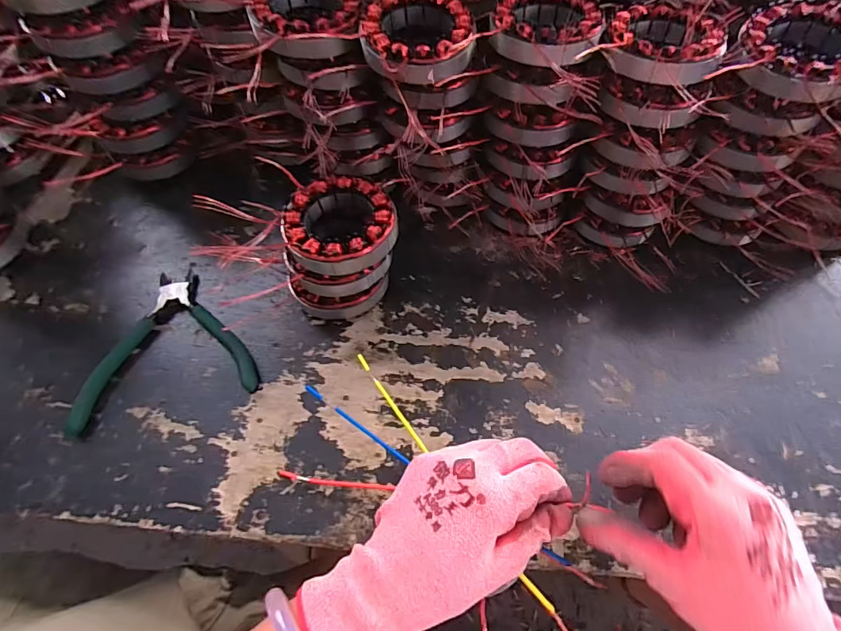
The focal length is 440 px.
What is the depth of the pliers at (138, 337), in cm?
38.1
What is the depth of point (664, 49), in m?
0.322
